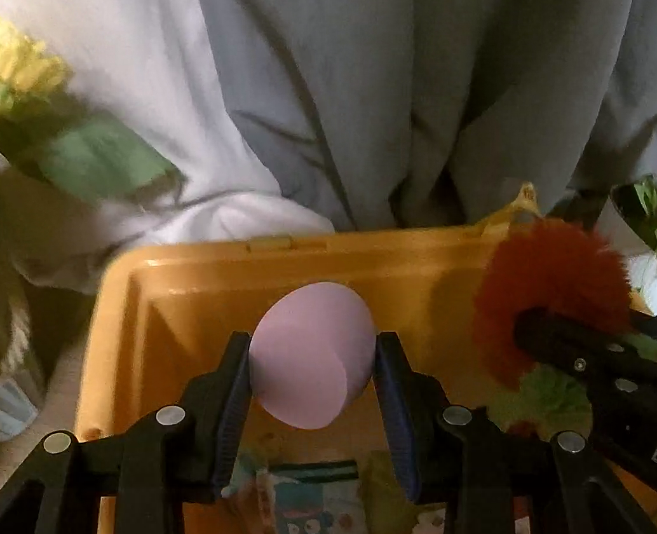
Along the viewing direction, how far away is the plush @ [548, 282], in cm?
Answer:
14.6 centimeters
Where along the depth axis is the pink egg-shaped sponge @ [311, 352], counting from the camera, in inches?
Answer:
3.9 inches
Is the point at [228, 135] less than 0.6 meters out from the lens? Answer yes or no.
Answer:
yes
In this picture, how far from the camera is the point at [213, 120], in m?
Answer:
0.281 meters
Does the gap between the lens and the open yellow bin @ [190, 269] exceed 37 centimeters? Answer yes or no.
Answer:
no
